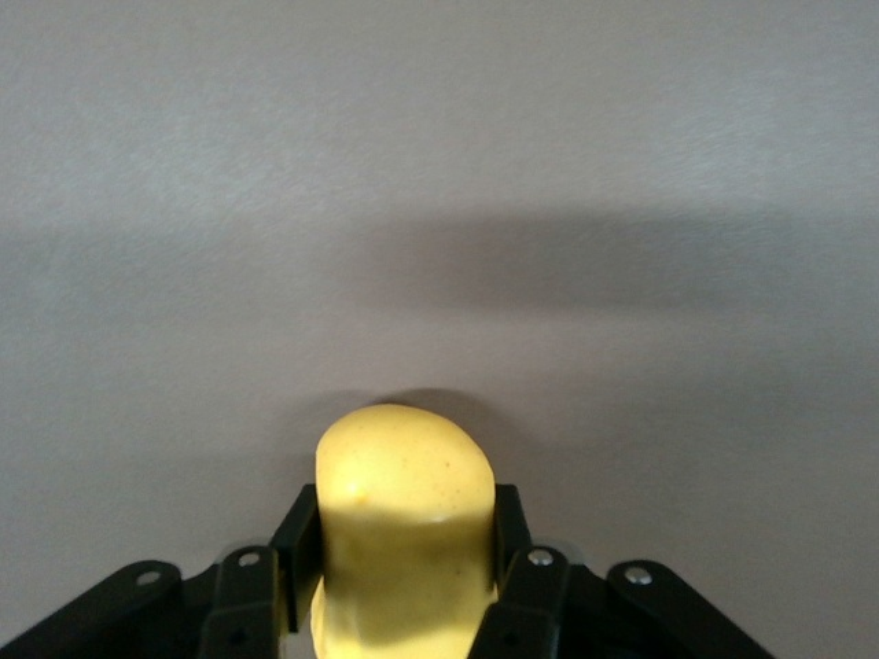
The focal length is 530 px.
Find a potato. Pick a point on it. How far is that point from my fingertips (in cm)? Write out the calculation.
Where the fingertips would meet: at (410, 536), depth ≈ 16.4 cm
Potato: at (401, 510), depth ≈ 12.9 cm
Ahead = object depth - fingertip depth = 12.9 - 16.4 = -3.5 cm
Right of the fingertips ≈ 0.0 cm
Down from the fingertips ≈ -2.0 cm
Straight-line distance = √(ahead² + right² + down²) = √((-3.5)² + 0.0² + (-2.0)²) = 4.0 cm
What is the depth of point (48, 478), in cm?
16.8
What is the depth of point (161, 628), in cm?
10.3
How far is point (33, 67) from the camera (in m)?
0.148
